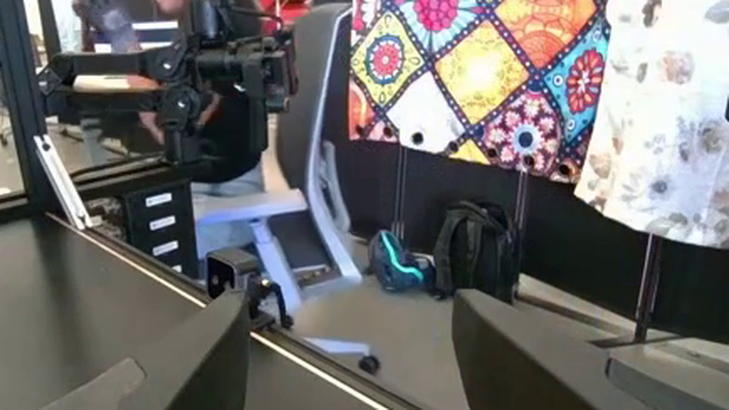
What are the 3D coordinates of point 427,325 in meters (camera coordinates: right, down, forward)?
(0.233, 0.460, 2.108)

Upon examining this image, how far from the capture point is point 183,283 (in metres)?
0.52

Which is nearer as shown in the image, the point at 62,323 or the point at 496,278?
the point at 62,323

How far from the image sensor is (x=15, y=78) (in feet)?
2.17

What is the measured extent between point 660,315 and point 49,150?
1.98m

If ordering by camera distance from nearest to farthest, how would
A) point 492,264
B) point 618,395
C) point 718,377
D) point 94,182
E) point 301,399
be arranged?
point 618,395 → point 301,399 → point 94,182 → point 718,377 → point 492,264

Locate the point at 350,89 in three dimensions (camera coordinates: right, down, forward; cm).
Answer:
(-7.9, -56.1, 268.2)

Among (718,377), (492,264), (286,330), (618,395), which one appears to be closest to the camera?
(618,395)

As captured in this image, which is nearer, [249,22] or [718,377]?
[249,22]

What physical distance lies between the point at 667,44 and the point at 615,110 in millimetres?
233

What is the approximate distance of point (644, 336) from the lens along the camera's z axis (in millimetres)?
1970

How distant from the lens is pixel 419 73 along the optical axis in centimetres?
241.3

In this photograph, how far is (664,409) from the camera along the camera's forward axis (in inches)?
2.55

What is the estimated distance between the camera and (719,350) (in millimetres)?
1863

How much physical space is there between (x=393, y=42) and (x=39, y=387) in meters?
2.30

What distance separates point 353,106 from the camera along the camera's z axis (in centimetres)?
268.5

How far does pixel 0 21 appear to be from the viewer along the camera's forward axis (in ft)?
2.10

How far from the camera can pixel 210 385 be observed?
2.89 inches

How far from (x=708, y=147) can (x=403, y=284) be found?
1.16 m

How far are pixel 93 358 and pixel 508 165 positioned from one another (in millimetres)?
1998

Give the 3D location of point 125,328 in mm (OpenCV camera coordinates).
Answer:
(-205, 105, 441)

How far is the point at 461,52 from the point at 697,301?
1.23 meters

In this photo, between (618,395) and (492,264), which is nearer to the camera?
(618,395)
